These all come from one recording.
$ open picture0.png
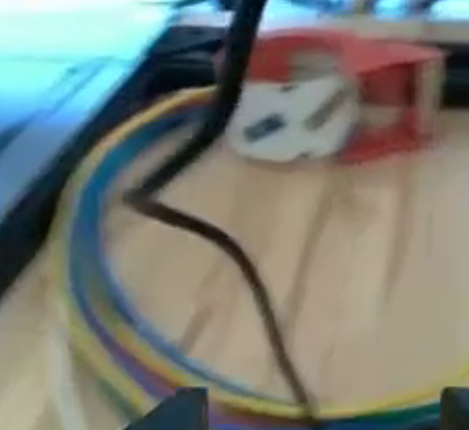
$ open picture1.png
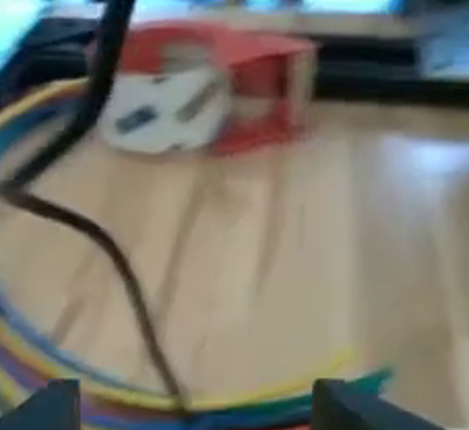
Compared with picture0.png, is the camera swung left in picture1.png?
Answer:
No
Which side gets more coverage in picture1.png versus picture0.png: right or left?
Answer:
Right
